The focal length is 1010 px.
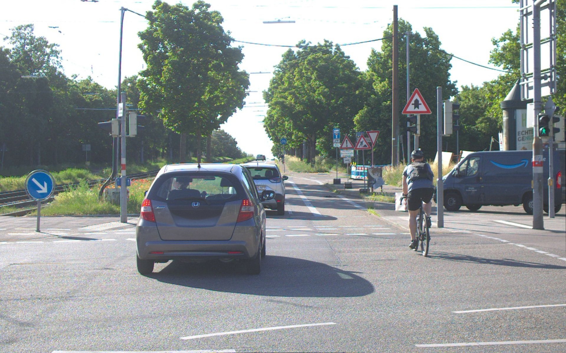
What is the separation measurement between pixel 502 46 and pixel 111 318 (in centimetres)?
6067

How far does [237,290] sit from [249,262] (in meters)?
1.41

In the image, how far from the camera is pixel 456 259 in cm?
1537

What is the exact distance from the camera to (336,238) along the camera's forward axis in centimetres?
1981

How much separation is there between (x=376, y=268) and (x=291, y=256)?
1921 millimetres

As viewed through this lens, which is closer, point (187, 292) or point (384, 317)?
point (384, 317)

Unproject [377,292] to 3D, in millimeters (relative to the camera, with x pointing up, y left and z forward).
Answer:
(-1349, -1094, 11458)

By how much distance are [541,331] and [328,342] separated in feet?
6.33

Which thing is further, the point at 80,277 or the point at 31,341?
the point at 80,277

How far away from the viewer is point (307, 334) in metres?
8.61

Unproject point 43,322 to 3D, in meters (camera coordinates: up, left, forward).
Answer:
(-1.37, 2.19, 9.28)

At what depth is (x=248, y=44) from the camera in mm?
47486

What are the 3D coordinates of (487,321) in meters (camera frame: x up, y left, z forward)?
(-1.35, -1.88, 9.22)

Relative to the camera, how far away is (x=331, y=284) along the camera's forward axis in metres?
12.3

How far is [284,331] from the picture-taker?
866cm

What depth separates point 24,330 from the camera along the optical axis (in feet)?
29.5

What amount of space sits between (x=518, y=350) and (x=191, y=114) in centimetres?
4260

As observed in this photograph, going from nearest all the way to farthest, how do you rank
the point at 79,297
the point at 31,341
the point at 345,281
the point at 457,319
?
the point at 31,341, the point at 457,319, the point at 79,297, the point at 345,281

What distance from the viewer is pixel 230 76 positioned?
1931 inches

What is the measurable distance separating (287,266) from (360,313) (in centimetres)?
452

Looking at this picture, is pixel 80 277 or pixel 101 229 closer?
pixel 80 277

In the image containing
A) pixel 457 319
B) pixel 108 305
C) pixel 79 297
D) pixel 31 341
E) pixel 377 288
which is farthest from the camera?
pixel 377 288

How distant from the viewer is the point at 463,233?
21.8 m
